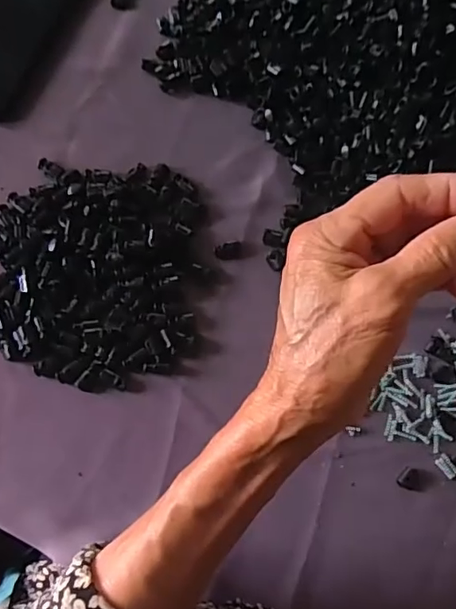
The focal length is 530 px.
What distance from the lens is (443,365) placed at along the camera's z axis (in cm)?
40.7

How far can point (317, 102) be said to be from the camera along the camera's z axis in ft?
1.464

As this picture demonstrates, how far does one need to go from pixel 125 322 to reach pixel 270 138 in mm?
192

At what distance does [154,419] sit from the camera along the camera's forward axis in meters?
0.386

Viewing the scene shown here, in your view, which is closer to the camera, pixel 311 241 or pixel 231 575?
pixel 311 241

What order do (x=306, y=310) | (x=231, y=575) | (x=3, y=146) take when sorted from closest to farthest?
1. (x=306, y=310)
2. (x=231, y=575)
3. (x=3, y=146)

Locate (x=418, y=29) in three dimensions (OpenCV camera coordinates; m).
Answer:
(0.149, -0.217, 0.445)

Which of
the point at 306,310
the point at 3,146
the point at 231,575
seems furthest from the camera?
the point at 3,146

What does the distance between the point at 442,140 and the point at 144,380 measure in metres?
0.303

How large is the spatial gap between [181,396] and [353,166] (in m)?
0.228

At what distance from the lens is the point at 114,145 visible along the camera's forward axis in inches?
17.24

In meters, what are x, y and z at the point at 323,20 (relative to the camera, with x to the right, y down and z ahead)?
(0.077, -0.232, 0.457)

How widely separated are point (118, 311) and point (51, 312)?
50mm

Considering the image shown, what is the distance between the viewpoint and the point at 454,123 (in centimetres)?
44.6

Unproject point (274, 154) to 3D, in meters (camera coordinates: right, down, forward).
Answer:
(0.037, -0.121, 0.444)

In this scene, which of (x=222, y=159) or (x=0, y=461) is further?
(x=222, y=159)

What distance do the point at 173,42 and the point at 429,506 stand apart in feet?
1.372

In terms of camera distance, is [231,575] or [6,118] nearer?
[231,575]

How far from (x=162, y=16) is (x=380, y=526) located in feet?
1.458

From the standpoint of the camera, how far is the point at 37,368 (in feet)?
1.264

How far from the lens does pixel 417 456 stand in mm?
393

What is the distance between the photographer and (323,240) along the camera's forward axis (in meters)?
0.222

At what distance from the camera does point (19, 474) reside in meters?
0.370
